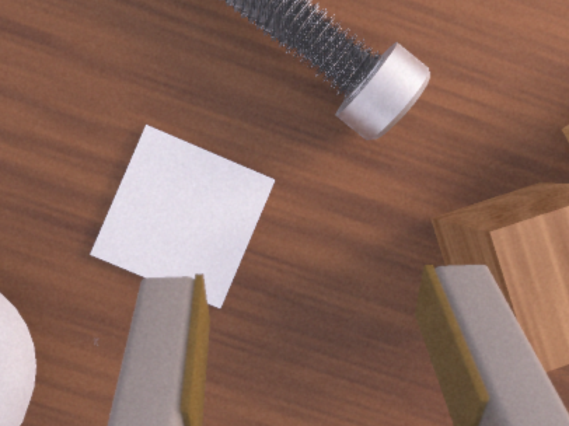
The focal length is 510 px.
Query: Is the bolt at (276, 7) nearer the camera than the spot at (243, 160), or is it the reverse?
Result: The bolt at (276, 7)
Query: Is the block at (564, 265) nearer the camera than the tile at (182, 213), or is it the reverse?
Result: The block
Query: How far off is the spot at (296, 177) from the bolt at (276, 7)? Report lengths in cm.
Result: 6.0 centimeters
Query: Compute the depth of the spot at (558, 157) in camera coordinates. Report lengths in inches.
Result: 7.8 inches
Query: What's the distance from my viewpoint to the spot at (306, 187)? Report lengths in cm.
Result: 18.8 centimeters
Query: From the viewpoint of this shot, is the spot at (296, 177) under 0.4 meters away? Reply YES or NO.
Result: YES
